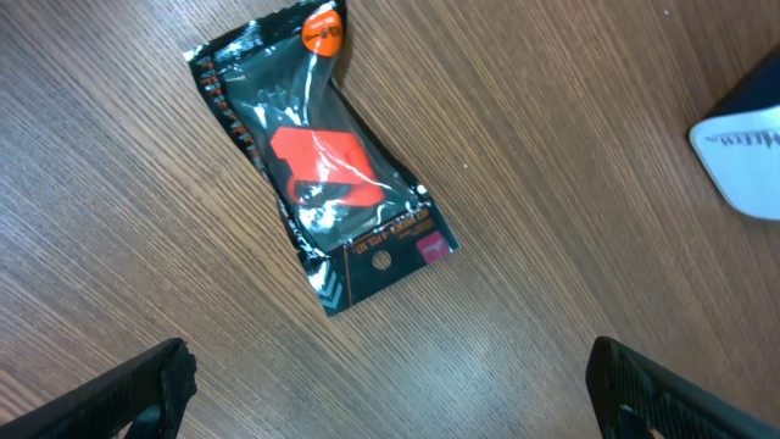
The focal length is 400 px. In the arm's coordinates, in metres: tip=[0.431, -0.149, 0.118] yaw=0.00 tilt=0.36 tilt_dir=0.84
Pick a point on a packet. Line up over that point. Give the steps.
Packet: at (369, 232)
Where the gripper would land: (335, 243)
Error right in the picture ≈ 0.018 m
Error up in the picture ≈ 0.006 m
Picture right, in the arm's axes = (cos(yaw), sin(yaw)) = (cos(0.00), sin(0.00)) = (1.000, 0.000)
Picture up, in the arm's axes = (-sin(yaw), cos(yaw)) = (0.000, 1.000)
Move = error right × picture right + error up × picture up = 0.018 × (1.000, 0.000) + 0.006 × (0.000, 1.000) = (0.018, 0.006) m
Target = tip + move = (0.431, -0.149) + (0.018, 0.006) = (0.449, -0.143) m
Length of the move = √(0.018² + 0.006²) = 0.019 m
Lined up to begin with (within 0.02 m)? 0.019 < 0.02, so yes
